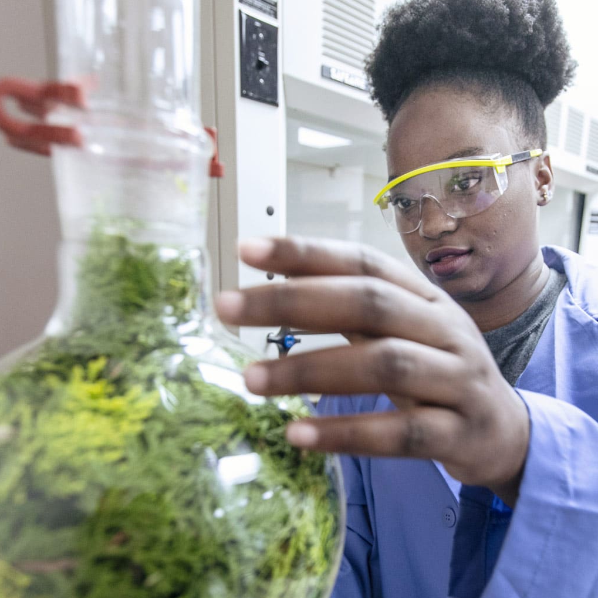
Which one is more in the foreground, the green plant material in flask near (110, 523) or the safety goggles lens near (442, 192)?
green plant material in flask
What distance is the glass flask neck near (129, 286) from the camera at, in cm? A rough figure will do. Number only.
25
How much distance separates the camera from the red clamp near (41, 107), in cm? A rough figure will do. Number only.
23
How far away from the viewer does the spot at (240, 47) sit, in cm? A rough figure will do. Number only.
75
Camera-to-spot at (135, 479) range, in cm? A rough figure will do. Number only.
22
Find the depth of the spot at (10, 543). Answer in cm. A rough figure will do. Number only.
21
